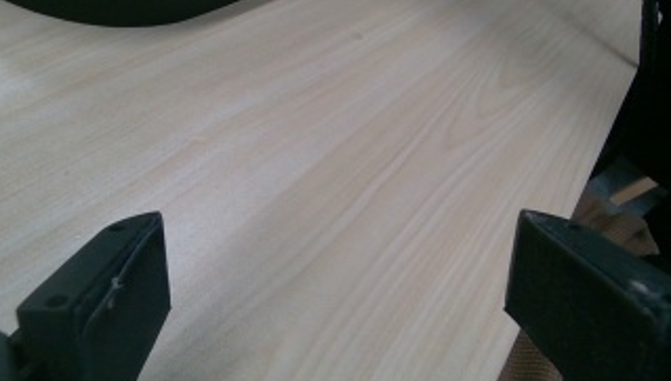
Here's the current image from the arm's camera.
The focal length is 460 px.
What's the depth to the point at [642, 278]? 7.3 cm
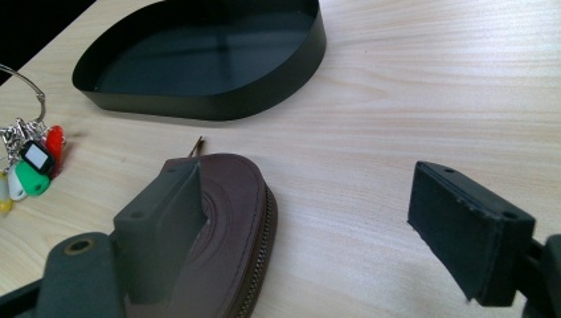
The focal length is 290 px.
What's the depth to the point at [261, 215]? 15.0 cm
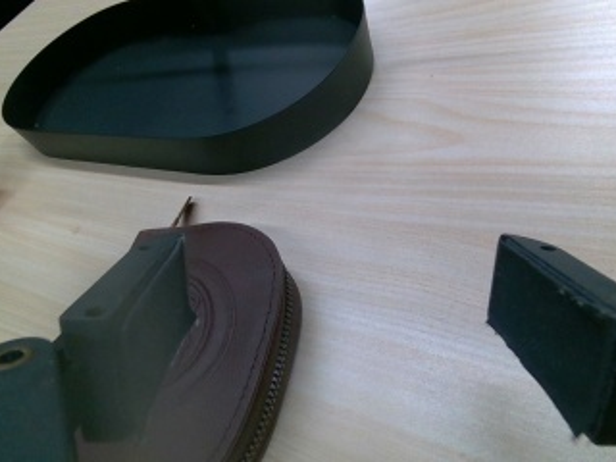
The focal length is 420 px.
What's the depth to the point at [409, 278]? 16.6 cm
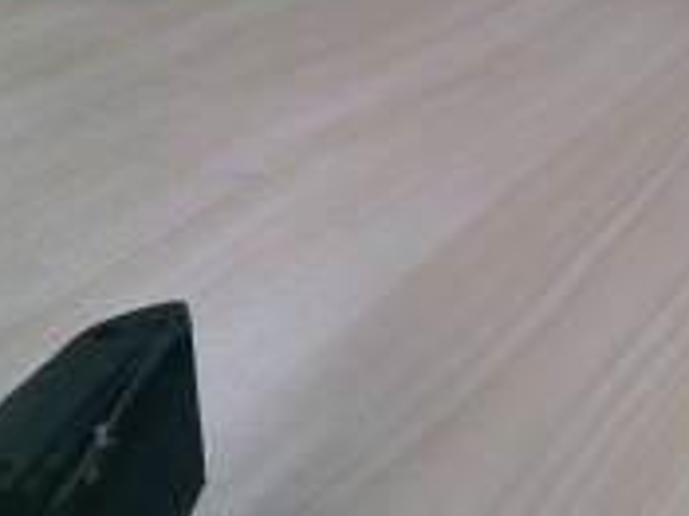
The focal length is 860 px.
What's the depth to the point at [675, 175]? 22.1 cm
